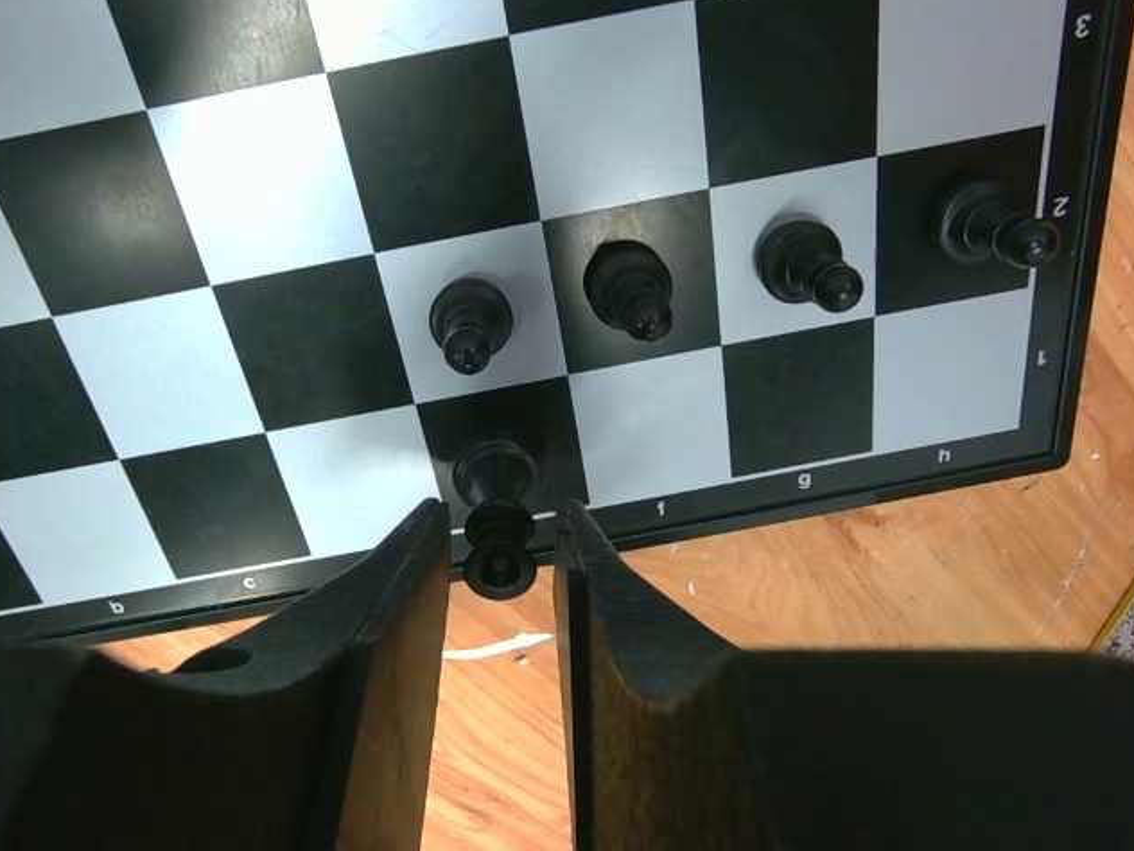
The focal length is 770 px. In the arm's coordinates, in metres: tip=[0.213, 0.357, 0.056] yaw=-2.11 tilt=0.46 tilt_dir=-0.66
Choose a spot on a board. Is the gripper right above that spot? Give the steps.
Board: at (146, 196)
Spot straight below the gripper: (502, 516)
Offset right in the image ≈ -0.063 m
Offset up in the image ≈ 0.058 m
Image right, in the arm's axes = (cos(yaw), sin(yaw)) = (cos(-2.11), sin(-2.11)) = (-0.513, -0.858)
Image up, in the arm's axes = (-sin(yaw), cos(yaw)) = (0.858, -0.513)
Move = offset right × image right + offset up × image up = -0.063 × (-0.513, -0.858) + 0.058 × (0.858, -0.513) = (0.082, 0.024) m
New position = tip + move = (0.213, 0.357) + (0.082, 0.024) = (0.295, 0.381) m
Length of the move = √(0.082² + 0.024²) = 0.085 m
Lined up (within 0.02 m)? 0.085 ≥ 0.02, so no
